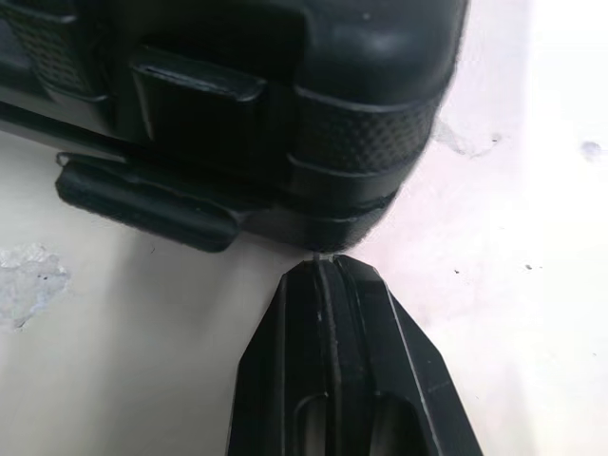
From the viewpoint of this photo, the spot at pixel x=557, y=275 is 10 cm away.
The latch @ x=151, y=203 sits 6 cm from the camera.
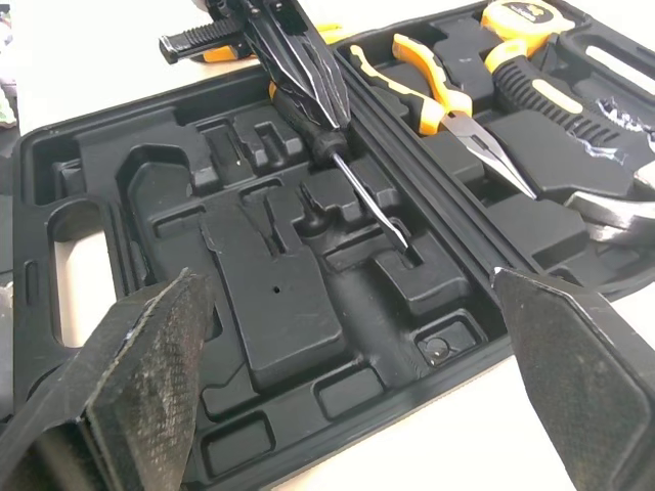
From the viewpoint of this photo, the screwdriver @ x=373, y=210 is 20 cm away.
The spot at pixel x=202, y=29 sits 22 cm from the camera.
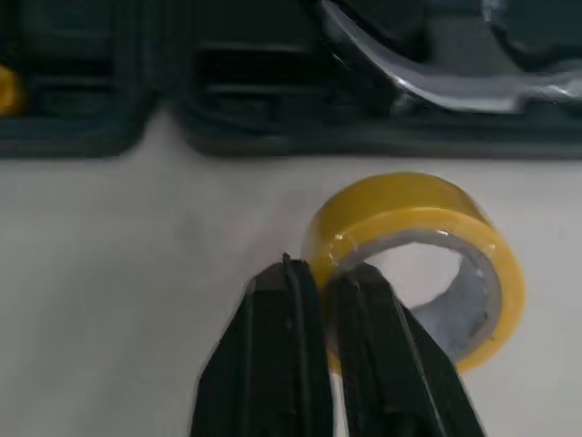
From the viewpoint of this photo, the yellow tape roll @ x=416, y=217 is 8 cm away.
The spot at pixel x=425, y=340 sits 7 cm from the camera.
